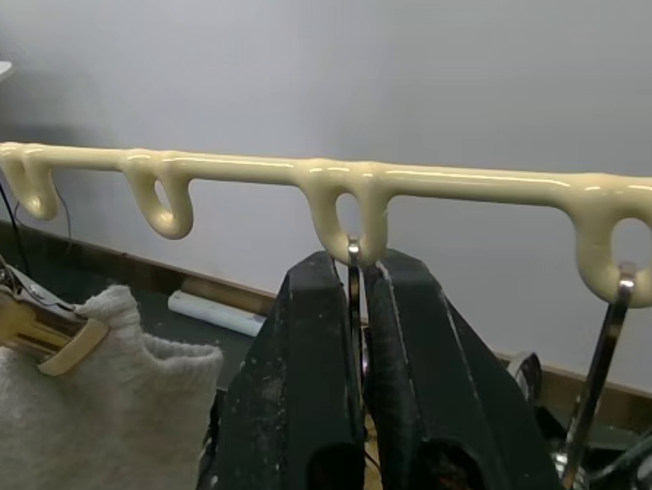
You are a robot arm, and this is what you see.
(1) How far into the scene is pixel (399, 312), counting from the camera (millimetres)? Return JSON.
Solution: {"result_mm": 77}
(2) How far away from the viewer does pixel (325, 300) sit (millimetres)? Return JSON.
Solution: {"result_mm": 78}
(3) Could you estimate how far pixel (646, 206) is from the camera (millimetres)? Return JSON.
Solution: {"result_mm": 78}
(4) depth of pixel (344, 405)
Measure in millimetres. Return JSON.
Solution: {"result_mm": 63}
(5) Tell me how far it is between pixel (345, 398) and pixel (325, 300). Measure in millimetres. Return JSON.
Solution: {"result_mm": 17}
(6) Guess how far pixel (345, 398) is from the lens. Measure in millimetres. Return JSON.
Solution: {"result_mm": 64}
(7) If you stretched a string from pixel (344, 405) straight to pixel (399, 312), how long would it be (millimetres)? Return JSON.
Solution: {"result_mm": 18}
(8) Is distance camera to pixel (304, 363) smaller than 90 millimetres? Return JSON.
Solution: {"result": true}
